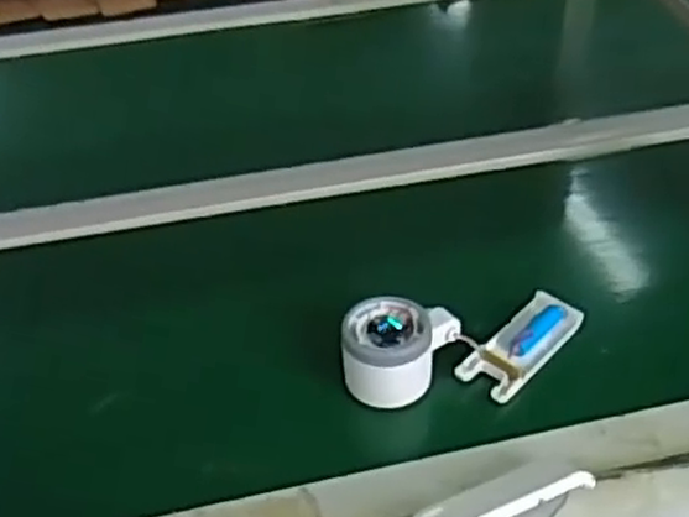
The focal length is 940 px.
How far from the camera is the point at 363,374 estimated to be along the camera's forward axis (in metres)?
0.61

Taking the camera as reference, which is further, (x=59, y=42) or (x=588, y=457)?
(x=59, y=42)

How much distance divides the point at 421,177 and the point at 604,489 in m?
0.38

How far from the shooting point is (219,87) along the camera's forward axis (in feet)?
3.44

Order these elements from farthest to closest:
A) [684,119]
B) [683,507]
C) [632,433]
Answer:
[684,119]
[632,433]
[683,507]

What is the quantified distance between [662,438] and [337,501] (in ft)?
0.68

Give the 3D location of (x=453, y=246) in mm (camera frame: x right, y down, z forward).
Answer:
(96, -10, 824)

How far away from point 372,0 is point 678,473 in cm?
66.6

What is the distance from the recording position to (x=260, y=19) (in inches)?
41.05

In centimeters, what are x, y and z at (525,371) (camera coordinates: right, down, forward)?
(12.1, 7.6, 61.8)

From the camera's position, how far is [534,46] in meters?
1.08

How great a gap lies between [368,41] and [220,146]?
19.9 centimetres

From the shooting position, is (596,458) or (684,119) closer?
(596,458)

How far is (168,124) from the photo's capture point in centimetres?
106.5

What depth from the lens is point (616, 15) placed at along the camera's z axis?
104.2 centimetres

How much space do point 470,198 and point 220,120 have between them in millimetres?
356

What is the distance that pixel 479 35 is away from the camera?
1.06 m

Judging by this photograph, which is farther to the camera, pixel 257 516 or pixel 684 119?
pixel 684 119

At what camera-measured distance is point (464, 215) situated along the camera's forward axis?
2.697 feet

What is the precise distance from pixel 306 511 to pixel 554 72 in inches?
28.05

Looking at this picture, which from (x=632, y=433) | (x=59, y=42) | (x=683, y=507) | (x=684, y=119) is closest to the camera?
(x=683, y=507)

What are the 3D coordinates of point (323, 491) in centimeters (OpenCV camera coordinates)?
(-1.3, 14.1, 55.9)

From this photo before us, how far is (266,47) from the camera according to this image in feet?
3.38
